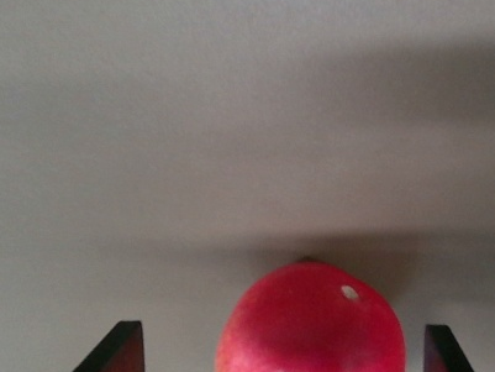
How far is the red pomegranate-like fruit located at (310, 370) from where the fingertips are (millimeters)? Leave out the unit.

17

